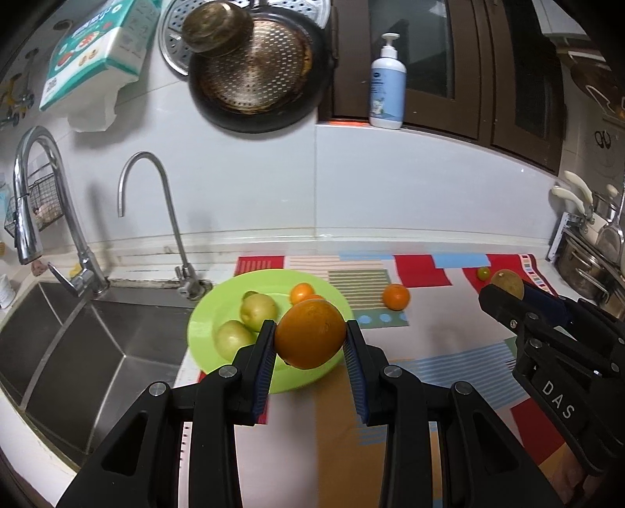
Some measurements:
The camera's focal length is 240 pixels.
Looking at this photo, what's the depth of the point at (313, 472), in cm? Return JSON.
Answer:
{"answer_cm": 15.9}
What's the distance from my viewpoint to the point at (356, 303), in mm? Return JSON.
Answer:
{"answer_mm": 355}
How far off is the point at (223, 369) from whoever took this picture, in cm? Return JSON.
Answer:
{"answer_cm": 7.7}
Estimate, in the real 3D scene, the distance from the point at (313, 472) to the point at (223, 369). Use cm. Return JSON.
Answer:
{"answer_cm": 17.5}
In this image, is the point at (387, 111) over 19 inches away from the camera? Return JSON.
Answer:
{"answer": false}
